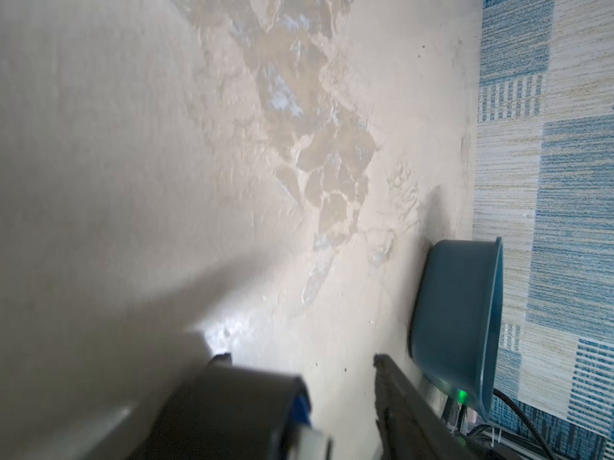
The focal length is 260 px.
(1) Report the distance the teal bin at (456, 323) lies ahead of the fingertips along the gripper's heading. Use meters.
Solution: Roughly 0.114 meters
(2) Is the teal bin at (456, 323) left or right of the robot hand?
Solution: Right
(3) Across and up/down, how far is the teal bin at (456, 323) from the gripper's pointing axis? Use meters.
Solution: Right: 0.148 meters, down: 0.101 meters
